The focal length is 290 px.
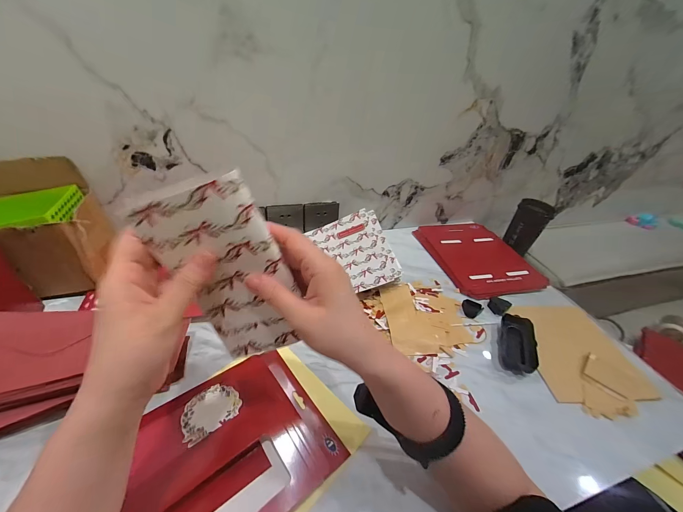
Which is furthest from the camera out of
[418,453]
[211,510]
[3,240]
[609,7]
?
[609,7]

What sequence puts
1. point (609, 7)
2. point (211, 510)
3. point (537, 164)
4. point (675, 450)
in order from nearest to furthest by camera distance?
point (211, 510), point (675, 450), point (609, 7), point (537, 164)

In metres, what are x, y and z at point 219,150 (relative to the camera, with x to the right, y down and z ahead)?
(-0.232, -0.201, 0.550)

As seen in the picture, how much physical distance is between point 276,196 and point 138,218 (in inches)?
17.08

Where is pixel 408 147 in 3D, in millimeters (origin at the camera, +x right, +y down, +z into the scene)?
(153, -250, 663)

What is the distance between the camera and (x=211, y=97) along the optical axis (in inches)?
19.64

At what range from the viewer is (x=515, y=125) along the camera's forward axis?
712mm

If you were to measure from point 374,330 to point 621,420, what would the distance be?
48.6 cm

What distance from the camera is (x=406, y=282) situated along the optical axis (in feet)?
2.03

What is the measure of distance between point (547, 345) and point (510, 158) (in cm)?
48.4

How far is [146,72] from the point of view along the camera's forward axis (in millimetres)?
456

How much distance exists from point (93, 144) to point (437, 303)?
67.5 centimetres

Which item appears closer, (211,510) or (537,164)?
(211,510)

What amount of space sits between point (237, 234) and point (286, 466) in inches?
11.31

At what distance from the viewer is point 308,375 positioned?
1.436 ft

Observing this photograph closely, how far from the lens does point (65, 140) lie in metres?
0.47

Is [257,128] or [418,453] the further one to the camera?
[257,128]

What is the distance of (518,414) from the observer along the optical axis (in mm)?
426

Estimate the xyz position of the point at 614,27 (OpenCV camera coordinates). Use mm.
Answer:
(669, -559, 707)

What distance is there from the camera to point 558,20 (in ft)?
1.87

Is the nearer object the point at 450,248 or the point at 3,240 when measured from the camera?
the point at 3,240

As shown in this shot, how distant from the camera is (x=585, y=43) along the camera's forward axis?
2.026 ft

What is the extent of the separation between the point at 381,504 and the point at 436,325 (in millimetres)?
285
